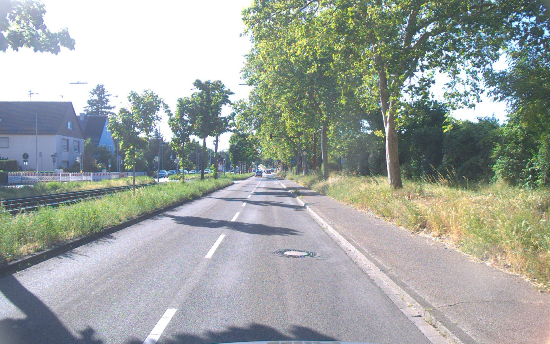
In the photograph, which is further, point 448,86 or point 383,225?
point 448,86

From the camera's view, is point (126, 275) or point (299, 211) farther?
point (299, 211)

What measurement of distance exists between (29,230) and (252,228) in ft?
17.8

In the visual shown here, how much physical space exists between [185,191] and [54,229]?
1366 cm

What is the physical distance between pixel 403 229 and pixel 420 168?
825 inches

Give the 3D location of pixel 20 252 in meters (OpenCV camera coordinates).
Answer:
(-4.25, 1.30, 7.58)

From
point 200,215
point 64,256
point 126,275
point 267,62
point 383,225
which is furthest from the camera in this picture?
point 267,62

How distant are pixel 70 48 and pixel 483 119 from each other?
882 inches

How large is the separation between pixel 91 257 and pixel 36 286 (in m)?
1.95

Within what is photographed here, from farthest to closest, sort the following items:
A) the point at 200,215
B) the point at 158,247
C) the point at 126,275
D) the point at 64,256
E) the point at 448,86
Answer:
the point at 448,86 → the point at 200,215 → the point at 158,247 → the point at 64,256 → the point at 126,275

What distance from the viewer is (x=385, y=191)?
16025mm

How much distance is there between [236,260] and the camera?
26.2 ft

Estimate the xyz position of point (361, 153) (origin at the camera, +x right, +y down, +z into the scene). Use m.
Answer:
(8.46, -1.51, 47.64)

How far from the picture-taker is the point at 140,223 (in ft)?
42.7

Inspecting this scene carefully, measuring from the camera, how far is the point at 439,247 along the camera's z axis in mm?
8686

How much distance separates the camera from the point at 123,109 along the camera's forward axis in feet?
60.1

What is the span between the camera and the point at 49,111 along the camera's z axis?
69301 mm

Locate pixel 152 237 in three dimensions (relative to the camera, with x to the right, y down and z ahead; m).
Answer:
(-2.85, 1.45, 10.35)

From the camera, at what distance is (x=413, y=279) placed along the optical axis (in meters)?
6.36

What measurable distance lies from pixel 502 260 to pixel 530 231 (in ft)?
3.52

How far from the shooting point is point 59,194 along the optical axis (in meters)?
26.8

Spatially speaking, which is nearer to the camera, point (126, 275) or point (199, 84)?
point (126, 275)

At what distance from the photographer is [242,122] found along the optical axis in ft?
194
